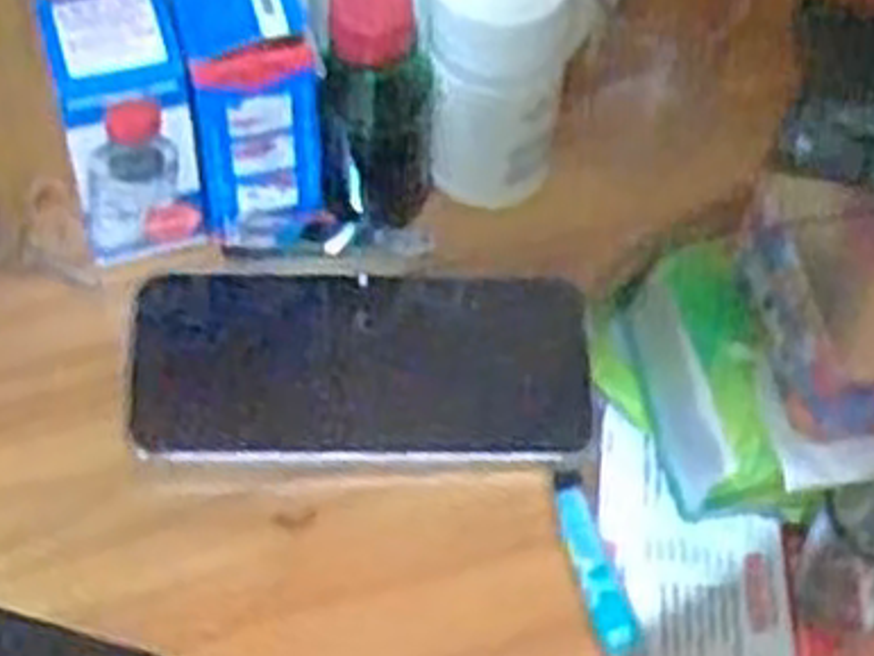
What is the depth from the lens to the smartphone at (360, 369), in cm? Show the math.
Edges: (127, 366), (591, 375)
True size across the view ≈ 16.6 cm
Apparent size = √((591 − 127)² + (375 − 366)²) = 464 px
Focal length ≈ 1640 px
Distance from the camera = focal length × true size ÷ apparent size = 1640 × 16.6 ÷ 464 = 58.7 cm
